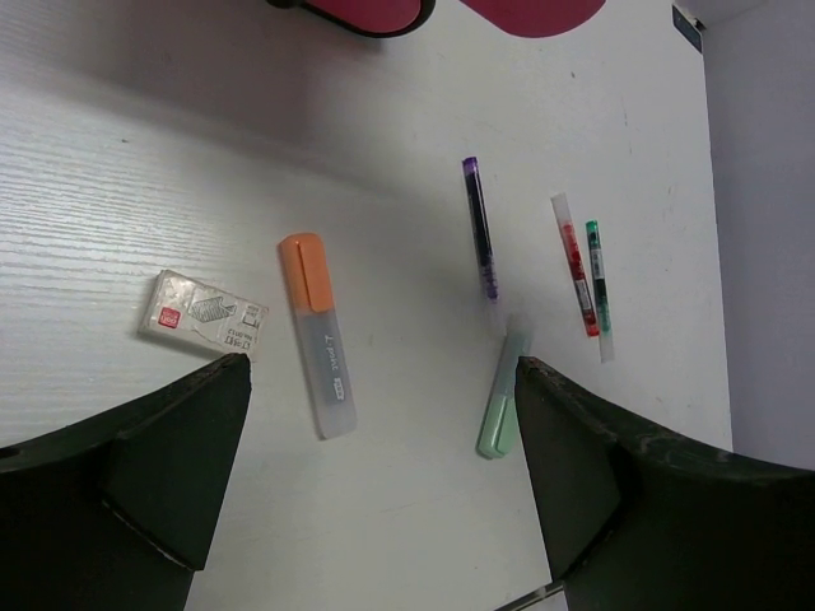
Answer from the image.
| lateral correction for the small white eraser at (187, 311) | left by 94 mm |
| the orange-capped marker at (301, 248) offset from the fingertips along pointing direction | 121 mm |
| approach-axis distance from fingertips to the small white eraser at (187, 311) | 66 mm |
